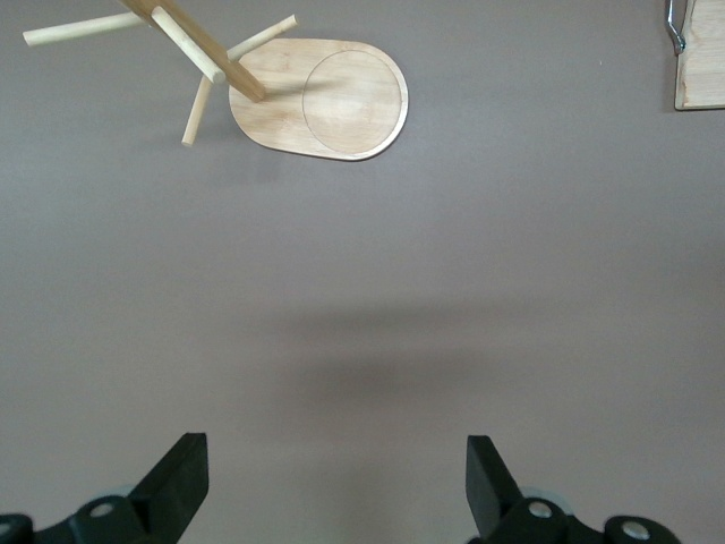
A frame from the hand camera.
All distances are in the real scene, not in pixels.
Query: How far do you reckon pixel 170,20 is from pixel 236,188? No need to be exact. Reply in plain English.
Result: The vector from pixel 170,20 to pixel 236,188 has a length of 273 mm.
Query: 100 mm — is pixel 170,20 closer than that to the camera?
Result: nope
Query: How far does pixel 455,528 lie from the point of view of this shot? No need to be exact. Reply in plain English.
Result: The depth at pixel 455,528 is 607 mm.
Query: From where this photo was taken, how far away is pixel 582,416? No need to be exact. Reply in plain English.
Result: Seen from the camera, pixel 582,416 lies at a depth of 570 mm.
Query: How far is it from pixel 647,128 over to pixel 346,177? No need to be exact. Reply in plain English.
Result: The estimated distance from pixel 346,177 to pixel 647,128 is 360 mm.
